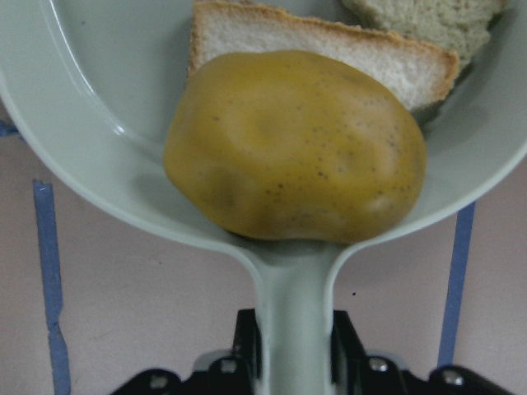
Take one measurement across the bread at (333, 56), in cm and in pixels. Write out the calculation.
Physical span ≈ 10.5 cm
Edges: (191, 34), (456, 76)
Span in pixels = √((456 − 191)² + (76 − 34)²) = 268 px
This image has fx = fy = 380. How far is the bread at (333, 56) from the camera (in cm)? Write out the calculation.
Depth = focal length × physical span / span in pixels = 380 × 10.5 / 268 = 14.9 cm
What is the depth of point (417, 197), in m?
0.129
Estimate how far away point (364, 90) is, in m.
0.123
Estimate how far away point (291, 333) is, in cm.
13.5
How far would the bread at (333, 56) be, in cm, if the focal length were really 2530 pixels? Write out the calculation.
Depth = focal length × physical span / span in pixels = 2530 × 10.5 / 268 = 99.1 cm
